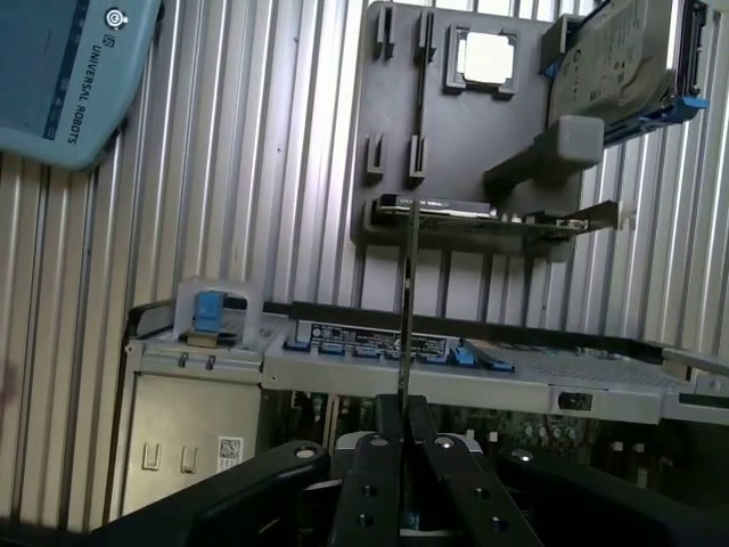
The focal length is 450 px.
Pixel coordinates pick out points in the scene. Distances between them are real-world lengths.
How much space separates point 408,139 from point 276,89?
126 millimetres

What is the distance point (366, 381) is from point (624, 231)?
12.91 inches

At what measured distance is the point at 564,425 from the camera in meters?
0.406

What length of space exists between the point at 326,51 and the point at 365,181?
123 mm

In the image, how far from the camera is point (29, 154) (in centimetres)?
35.0

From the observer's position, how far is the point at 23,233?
1.261 feet

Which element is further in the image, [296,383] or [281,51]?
[281,51]

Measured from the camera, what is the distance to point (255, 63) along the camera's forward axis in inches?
15.58

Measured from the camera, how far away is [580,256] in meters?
0.424

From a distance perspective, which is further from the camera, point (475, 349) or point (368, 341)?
point (368, 341)

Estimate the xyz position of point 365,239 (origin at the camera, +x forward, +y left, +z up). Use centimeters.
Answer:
(40.6, -0.1, 3.5)

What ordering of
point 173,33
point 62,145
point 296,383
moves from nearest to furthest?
point 296,383 → point 62,145 → point 173,33

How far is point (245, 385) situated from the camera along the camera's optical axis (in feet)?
0.787

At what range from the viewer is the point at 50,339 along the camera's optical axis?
1.270ft

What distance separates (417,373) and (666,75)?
23.1 cm

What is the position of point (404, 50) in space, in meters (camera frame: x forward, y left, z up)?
(0.397, -0.037, 0.203)

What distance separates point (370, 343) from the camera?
39.1cm

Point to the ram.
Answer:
(409, 296)
